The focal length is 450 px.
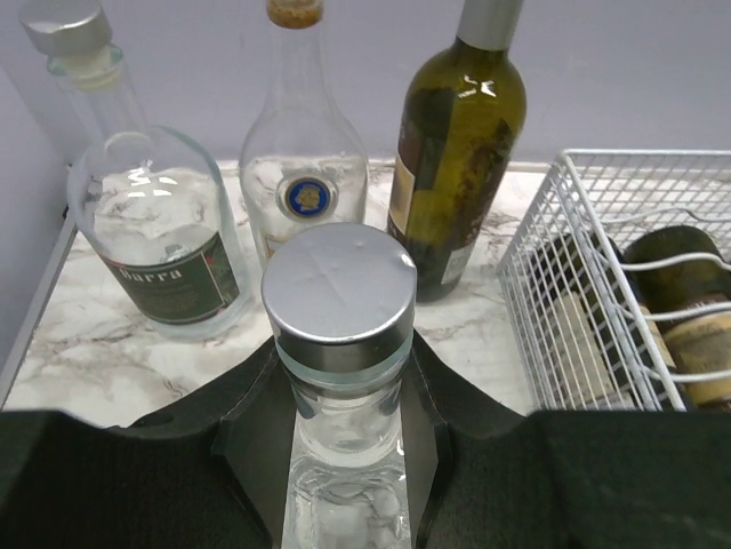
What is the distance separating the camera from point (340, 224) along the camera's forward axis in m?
0.110

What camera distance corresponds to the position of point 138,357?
35.9 centimetres

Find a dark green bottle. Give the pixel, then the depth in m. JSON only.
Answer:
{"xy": [457, 137], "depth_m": 0.257}

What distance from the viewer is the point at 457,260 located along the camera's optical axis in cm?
35.0

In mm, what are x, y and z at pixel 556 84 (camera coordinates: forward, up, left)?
(442, 195, -186)

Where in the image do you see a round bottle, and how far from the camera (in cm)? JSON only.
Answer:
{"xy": [161, 240], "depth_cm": 26.8}

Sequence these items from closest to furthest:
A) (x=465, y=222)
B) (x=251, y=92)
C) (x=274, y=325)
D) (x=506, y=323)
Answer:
1. (x=274, y=325)
2. (x=465, y=222)
3. (x=506, y=323)
4. (x=251, y=92)

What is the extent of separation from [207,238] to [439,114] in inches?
6.37

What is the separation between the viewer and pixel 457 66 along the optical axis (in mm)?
241

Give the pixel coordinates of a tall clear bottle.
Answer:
[306,184]

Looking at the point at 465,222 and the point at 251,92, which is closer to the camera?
the point at 465,222

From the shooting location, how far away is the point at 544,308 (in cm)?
34.2

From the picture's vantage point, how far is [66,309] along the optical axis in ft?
1.239

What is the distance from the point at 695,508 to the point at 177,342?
1.266 ft

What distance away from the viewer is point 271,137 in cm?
26.9

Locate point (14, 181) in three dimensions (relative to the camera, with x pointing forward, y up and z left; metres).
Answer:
(0.404, 0.090, 0.324)

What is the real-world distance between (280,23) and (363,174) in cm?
10.8

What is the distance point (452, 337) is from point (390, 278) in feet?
0.993

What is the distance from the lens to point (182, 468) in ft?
0.176

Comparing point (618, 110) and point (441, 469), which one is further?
point (618, 110)
